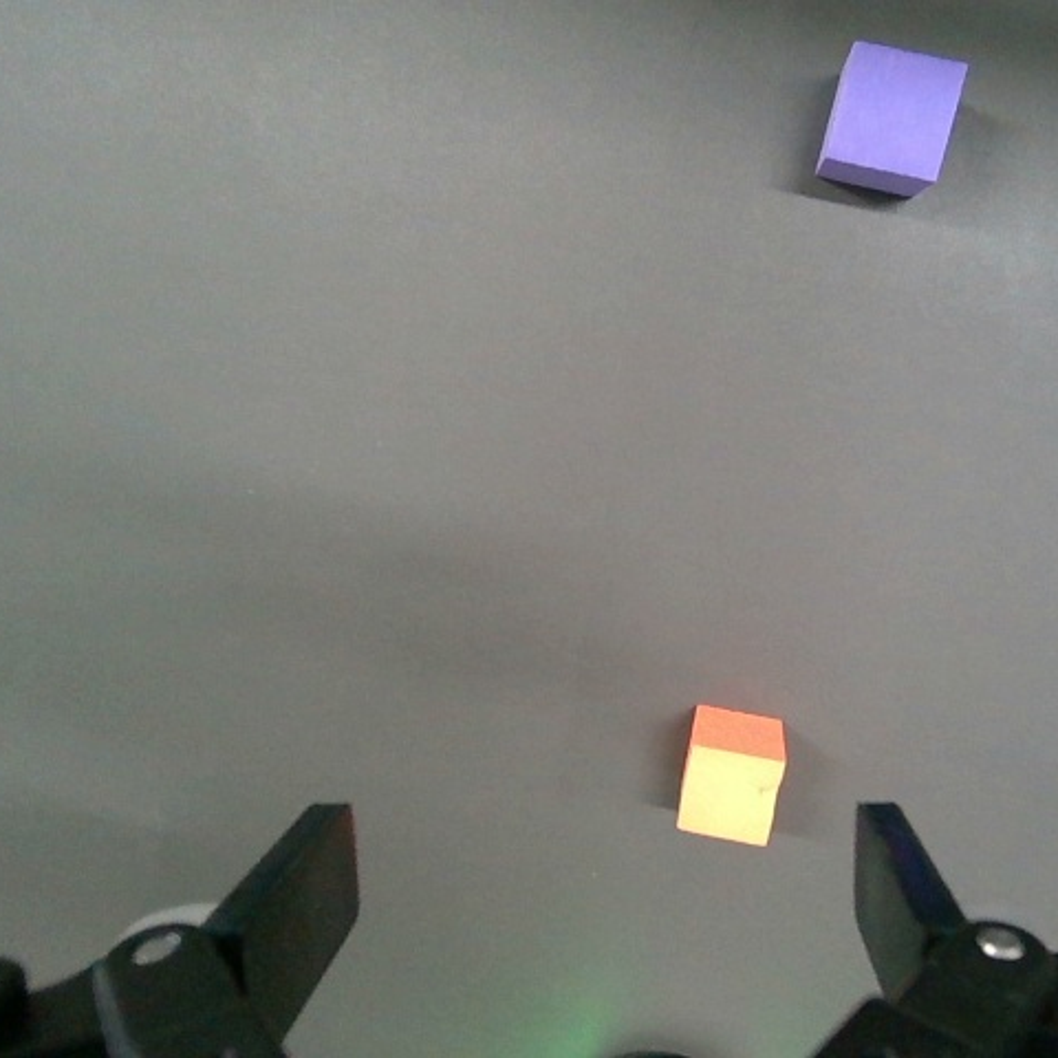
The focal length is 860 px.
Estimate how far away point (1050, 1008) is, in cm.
9.4
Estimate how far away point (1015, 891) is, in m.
0.605
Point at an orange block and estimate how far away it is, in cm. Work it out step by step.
Location: (730, 772)
Endpoints: (721, 838), (744, 712)
Apparent size = √((744 − 721)² + (838 − 712)²) = 128 px
Actual size ≈ 8.4 cm
Depth = focal length × actual size / apparent size = 860 × 8.4 / 128 = 56.4 cm
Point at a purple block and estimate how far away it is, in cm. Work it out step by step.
Location: (895, 120)
Endpoints: (831, 105), (950, 136)
Apparent size = √((950 − 831)² + (136 − 105)²) = 123 px
Actual size ≈ 6.5 cm
Depth = focal length × actual size / apparent size = 860 × 6.5 / 123 = 45.4 cm
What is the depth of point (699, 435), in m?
0.556
